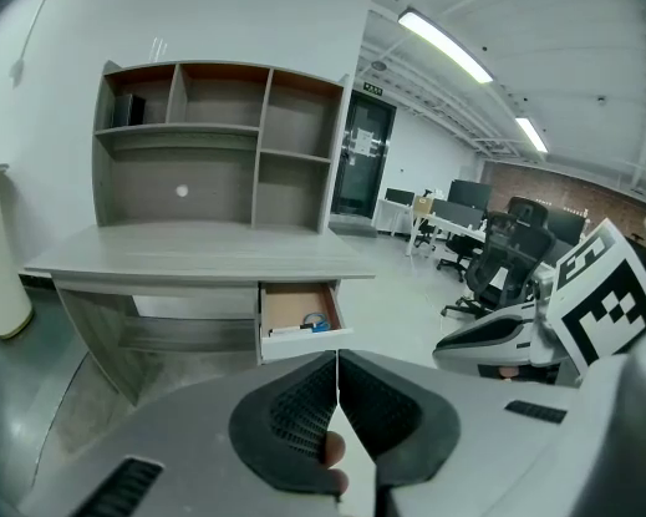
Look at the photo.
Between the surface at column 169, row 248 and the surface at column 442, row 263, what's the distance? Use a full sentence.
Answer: The distance from the surface at column 169, row 248 to the surface at column 442, row 263 is 3228 mm.
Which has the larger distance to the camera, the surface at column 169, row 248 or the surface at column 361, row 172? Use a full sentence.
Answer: Checking the surface at column 169, row 248 against the surface at column 361, row 172, the farther from the camera turns out to be the surface at column 361, row 172.
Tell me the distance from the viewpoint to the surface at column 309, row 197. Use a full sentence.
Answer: Judging by eye, the surface at column 309, row 197 is 765 mm from the camera.
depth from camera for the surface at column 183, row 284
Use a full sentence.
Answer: Judging by eye, the surface at column 183, row 284 is 371 mm from the camera.
